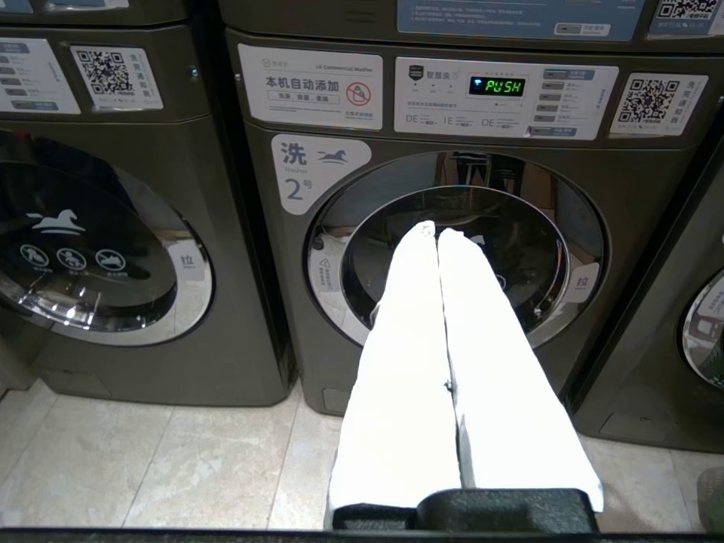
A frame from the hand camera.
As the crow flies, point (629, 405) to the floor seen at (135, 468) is 47 inches.
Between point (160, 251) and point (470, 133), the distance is 24 inches.
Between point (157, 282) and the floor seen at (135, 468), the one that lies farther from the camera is the floor seen at (135, 468).
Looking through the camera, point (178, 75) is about 27 inches away.
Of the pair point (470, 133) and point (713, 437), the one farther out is point (713, 437).
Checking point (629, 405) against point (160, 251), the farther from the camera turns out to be point (629, 405).
